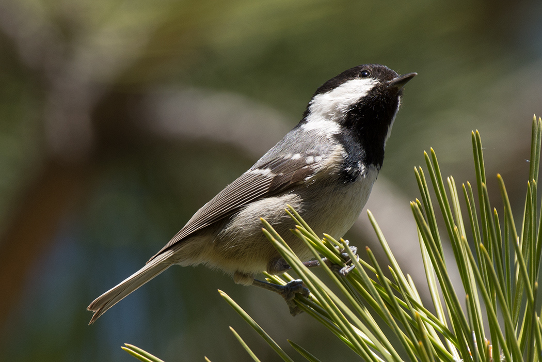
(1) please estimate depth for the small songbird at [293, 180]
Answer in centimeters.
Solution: 15.9 centimeters from the camera.
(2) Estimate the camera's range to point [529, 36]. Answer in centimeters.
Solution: Its depth is about 18.8 centimeters.
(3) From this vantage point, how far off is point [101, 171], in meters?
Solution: 0.191 meters from the camera.
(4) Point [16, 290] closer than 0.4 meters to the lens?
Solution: yep
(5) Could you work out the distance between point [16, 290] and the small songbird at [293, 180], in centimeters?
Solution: Roughly 8.4 centimeters.
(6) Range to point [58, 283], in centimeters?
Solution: It's 19.2 centimeters away.
